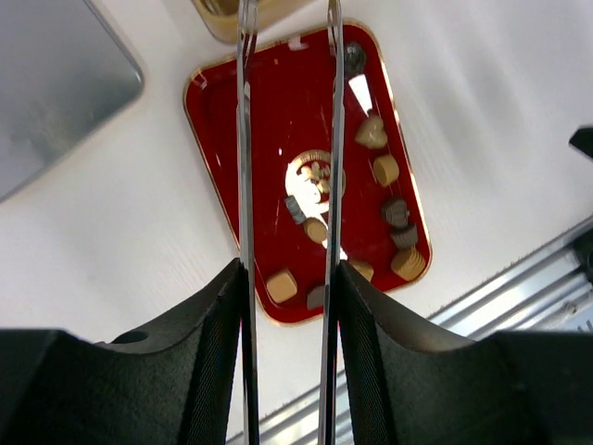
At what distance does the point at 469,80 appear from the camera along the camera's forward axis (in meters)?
0.328

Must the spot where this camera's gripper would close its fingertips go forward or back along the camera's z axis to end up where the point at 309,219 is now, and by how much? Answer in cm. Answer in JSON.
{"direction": "forward", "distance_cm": 18.4}

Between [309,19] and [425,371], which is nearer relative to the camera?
[425,371]

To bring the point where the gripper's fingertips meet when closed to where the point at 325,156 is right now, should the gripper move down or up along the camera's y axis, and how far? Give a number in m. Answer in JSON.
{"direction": "up", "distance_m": 0.079}

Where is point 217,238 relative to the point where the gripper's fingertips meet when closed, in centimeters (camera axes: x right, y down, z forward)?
(-7.0, -0.5, 18.6)

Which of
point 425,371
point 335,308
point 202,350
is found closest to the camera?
point 425,371

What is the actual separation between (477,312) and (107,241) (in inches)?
14.62

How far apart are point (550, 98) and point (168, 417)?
409 millimetres

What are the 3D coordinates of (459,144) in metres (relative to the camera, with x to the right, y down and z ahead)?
(0.151, -0.075, 0.339)

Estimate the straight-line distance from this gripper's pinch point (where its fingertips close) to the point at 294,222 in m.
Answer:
0.188

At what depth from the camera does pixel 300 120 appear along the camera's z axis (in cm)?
31.9

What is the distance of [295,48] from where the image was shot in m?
0.306

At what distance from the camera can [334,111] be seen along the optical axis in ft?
1.040

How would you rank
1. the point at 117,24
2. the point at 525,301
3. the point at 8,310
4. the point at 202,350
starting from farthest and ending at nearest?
the point at 525,301 → the point at 8,310 → the point at 117,24 → the point at 202,350

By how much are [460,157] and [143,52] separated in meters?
0.294

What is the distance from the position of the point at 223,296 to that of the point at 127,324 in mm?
290

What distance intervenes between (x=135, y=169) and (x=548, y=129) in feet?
1.260

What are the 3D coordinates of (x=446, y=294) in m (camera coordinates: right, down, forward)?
(0.152, 0.071, 0.370)

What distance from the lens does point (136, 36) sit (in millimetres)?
294

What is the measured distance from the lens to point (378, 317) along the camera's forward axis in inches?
3.43

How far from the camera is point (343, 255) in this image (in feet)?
1.144

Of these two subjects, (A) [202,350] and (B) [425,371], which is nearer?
(B) [425,371]

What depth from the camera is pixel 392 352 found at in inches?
2.40

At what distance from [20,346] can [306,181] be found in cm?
30.3

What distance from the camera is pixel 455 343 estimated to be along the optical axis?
6.4cm

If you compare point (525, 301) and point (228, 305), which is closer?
point (228, 305)

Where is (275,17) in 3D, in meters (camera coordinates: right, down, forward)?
(-0.017, -0.165, 0.288)
